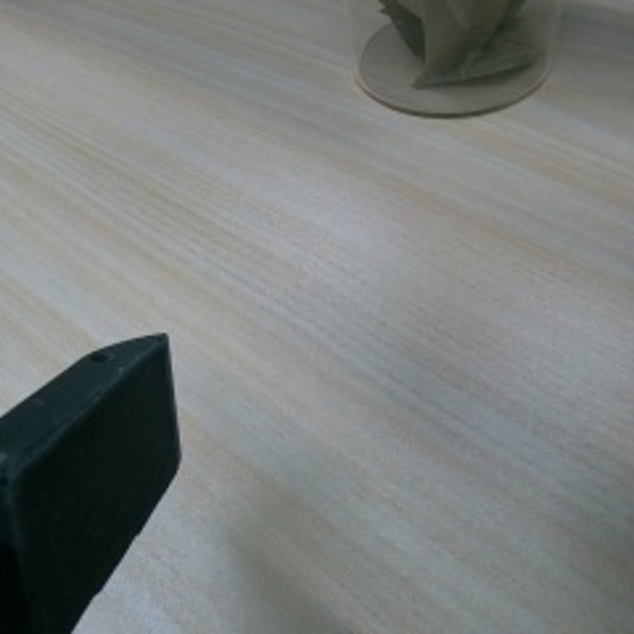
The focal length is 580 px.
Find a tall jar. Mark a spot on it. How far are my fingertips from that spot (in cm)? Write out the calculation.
Where the fingertips would meet: pixel (438, 350), depth ≈ 11.2 cm
Tall jar: pixel (453, 54), depth ≈ 16.0 cm
Ahead = object depth - fingertip depth = 16.0 - 11.2 = 4.8 cm
Right of the fingertips ≈ 0.8 cm
Down from the fingertips ≈ -8.0 cm
Total distance = √(ahead² + right² + down²) = √(4.8² + 0.8² + (-8.0)²) = 9.4 cm
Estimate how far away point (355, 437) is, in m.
0.116
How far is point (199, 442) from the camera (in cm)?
11.8
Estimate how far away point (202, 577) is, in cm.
10.3
